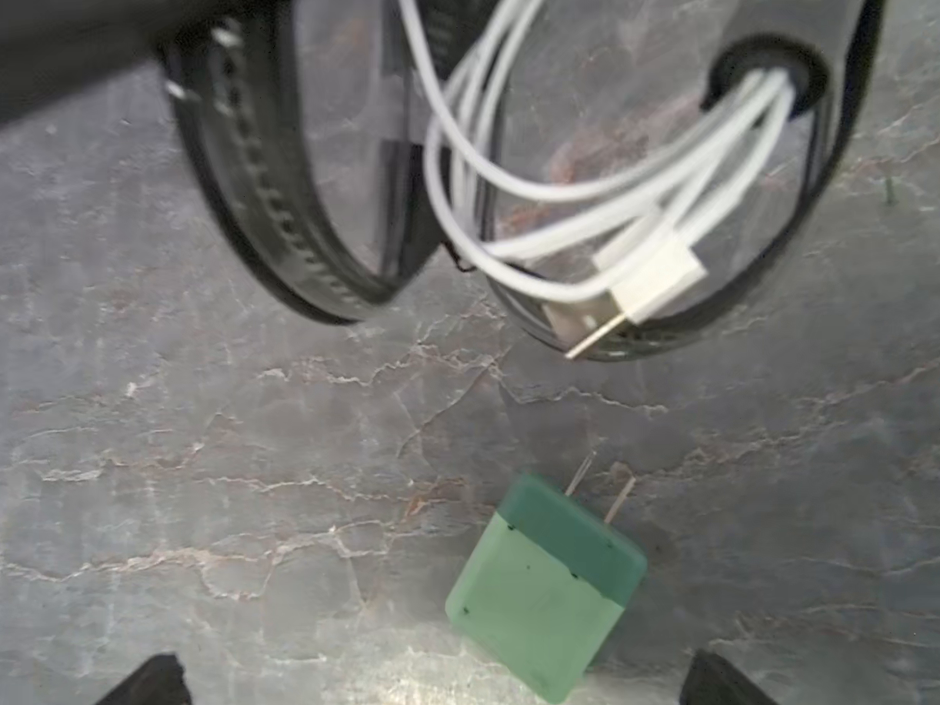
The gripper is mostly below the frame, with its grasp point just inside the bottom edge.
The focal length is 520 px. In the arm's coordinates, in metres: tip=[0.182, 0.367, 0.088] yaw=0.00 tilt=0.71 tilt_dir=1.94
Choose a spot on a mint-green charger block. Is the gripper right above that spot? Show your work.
Mint-green charger block: pixel (542, 592)
Where the gripper would land: (491, 622)
Gap right in the picture ~ 0.015 m
Gap up in the picture ~ 0.009 m
Picture right, in the arm's axes = (cos(yaw), sin(yaw)) = (cos(0.00), sin(0.00)) = (1.000, 0.000)
Picture up, in the arm's axes = (-sin(yaw), cos(yaw)) = (0.000, 1.000)
Move = gap right * picture right + gap up * picture up = 0.015 * (1.000, 0.000) + 0.009 * (0.000, 1.000) = (0.015, 0.009) m
New position = tip + move = (0.182, 0.367) + (0.015, 0.009) = (0.197, 0.376) m
Length of the move = sqrt(0.015**2 + 0.009**2) = 0.017 m
Lined up (within 0.02 m)? 0.017 < 0.02, so yes
